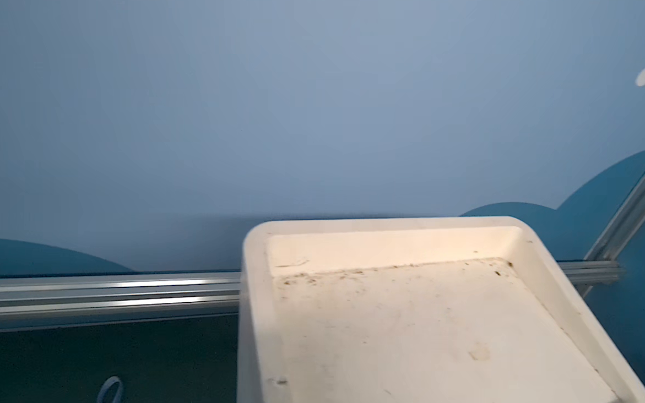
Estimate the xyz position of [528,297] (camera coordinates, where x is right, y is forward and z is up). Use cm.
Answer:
(18.6, 30.1, -8.1)

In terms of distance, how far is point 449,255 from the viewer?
31.2cm

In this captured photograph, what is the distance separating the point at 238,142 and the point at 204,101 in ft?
0.170

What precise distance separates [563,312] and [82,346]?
0.523 metres

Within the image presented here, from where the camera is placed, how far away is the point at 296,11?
14.25 inches

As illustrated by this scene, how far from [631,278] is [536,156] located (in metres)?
0.355

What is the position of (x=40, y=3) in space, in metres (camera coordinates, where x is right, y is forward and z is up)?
(-0.205, 0.337, 0.138)

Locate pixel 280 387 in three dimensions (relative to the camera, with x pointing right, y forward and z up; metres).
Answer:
(-0.021, 0.194, -0.092)

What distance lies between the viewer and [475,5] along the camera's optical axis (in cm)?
37.7

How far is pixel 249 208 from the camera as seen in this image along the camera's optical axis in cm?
48.4

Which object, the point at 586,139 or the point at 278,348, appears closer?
the point at 278,348

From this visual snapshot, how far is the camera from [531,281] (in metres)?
0.308

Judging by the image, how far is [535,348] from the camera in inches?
10.16

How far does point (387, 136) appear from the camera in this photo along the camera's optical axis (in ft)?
1.491

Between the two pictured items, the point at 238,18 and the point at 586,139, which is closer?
the point at 238,18

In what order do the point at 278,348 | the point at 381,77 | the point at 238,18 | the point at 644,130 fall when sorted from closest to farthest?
the point at 278,348
the point at 238,18
the point at 381,77
the point at 644,130

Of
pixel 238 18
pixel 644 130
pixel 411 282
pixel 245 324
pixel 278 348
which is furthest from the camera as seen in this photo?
pixel 644 130

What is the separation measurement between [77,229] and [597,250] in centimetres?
83.7

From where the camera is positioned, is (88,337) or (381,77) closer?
(381,77)

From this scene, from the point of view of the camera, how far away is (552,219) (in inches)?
23.51

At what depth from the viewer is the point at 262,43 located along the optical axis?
37.6 centimetres

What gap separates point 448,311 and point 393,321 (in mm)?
50

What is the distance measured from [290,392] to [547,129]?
1.575 feet
